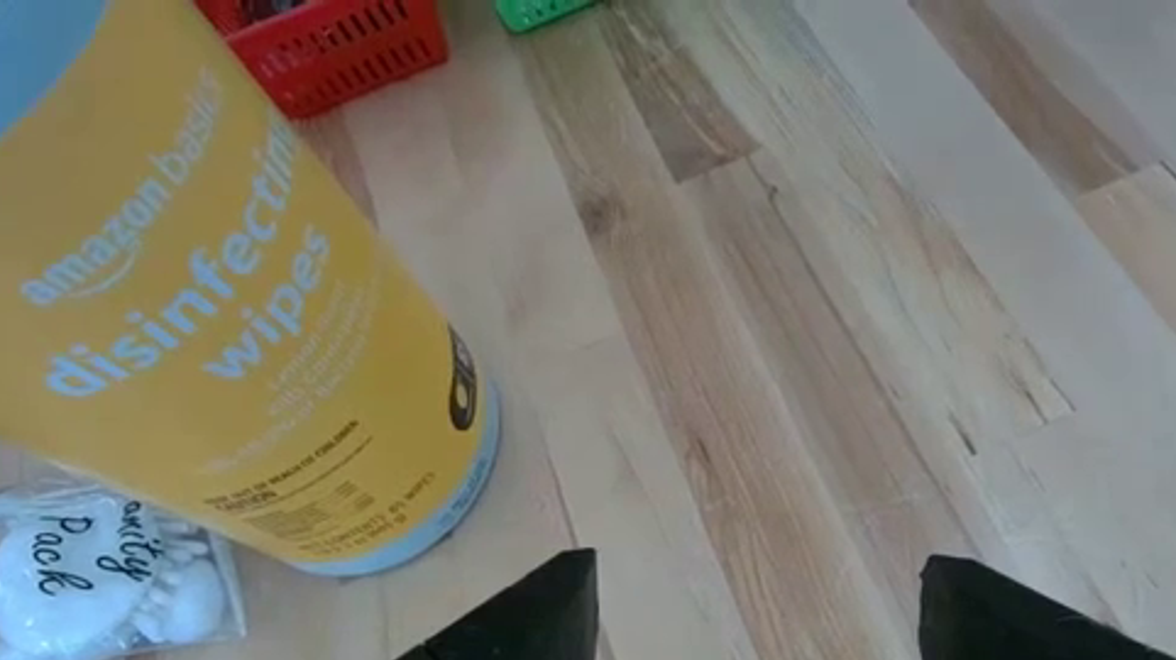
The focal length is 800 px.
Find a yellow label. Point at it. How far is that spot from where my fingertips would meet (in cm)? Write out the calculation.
Where the fingertips would meet: pixel (759, 577), depth ≈ 10.9 cm
Yellow label: pixel (174, 326), depth ≈ 16.9 cm
Forward = object depth - fingertip depth = 16.9 - 10.9 = 6.0 cm
Right of the fingertips ≈ -11.9 cm
Down from the fingertips ≈ -4.3 cm
Straight-line distance = √(forward² + right² + down²) = √(6.0² + (-11.9)² + (-4.3)²) = 14.0 cm
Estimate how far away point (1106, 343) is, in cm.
27.6
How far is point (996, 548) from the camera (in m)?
0.254
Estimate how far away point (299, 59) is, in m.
0.373
